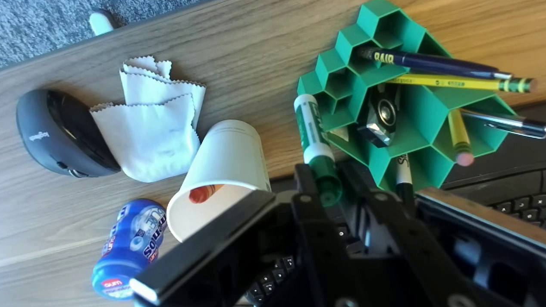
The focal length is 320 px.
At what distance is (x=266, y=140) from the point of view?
32.6cm

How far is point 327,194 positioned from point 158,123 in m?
0.207

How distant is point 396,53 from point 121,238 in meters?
0.302

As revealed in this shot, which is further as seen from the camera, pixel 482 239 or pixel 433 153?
pixel 433 153

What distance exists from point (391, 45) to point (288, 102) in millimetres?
106

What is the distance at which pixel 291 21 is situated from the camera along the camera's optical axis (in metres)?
0.256

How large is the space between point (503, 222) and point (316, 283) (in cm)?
8.0

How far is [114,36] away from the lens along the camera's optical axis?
0.857 ft

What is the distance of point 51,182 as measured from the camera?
34.9 centimetres

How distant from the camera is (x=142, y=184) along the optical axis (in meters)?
0.356

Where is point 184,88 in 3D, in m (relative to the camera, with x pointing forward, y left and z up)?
(0.282, 0.079, 0.058)

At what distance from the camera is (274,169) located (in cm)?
35.0

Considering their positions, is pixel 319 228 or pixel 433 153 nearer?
pixel 319 228

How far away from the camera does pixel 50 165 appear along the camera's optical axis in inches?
11.69

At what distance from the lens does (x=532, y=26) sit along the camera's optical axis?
26.2 cm

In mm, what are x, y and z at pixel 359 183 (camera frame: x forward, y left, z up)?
(143, -39, -13)

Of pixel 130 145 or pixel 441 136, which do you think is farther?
pixel 130 145
